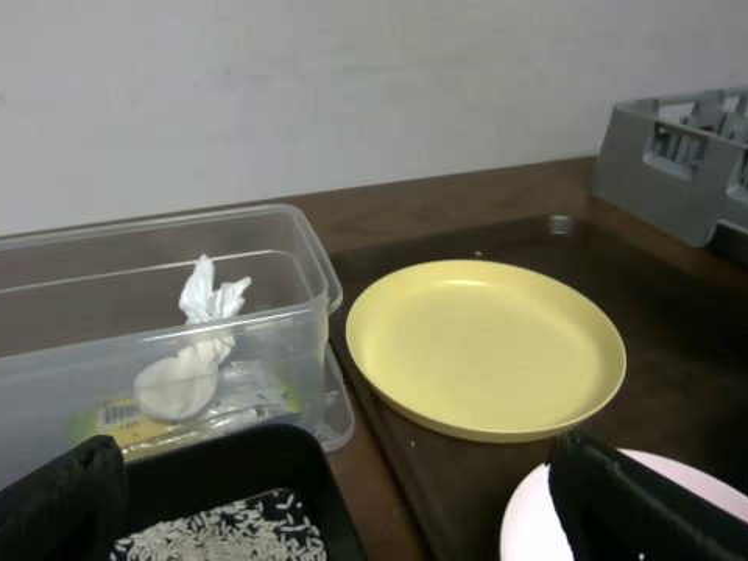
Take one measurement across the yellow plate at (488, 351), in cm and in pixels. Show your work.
Real size ≈ 17.9 cm
Edge pixels: (351, 351), (624, 351)
Size in pixels = 624 - 351 = 273 px
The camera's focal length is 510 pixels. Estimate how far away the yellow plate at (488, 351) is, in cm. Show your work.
Distance = focal length · real size / size in pixels = 510 · 17.9 / 273 = 33.4 cm
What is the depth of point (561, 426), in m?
0.289
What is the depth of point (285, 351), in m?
0.261
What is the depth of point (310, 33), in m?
0.530
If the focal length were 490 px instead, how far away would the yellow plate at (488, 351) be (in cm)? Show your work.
Distance = focal length · real size / size in pixels = 490 · 17.9 / 273 = 32.1 cm
